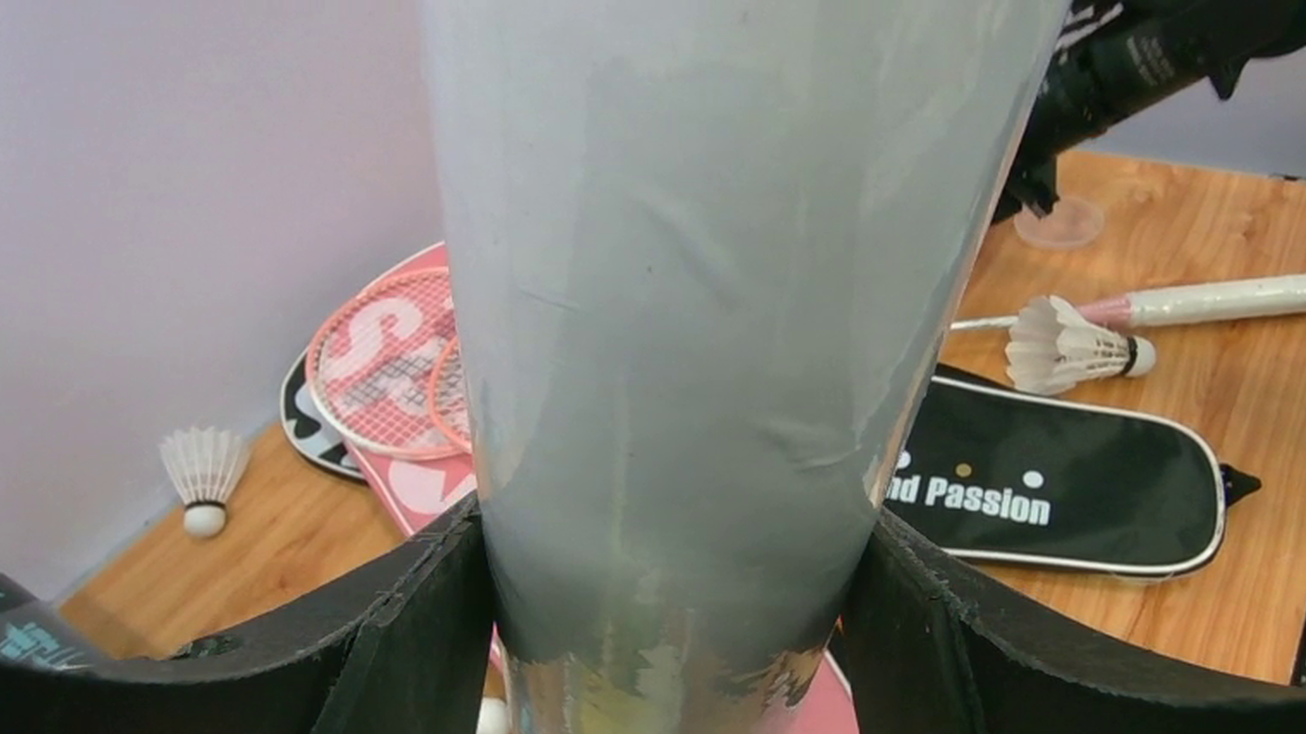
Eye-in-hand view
far object the tube at (722, 162) vs the feather shuttlecock at (207, 454) ... the feather shuttlecock
the feather shuttlecock at (207, 454) span ... 7 cm
depth at the pink racket at (384, 370) ... 59 cm
dist the feather shuttlecock at (207, 454) to the tube at (722, 162) ... 63 cm
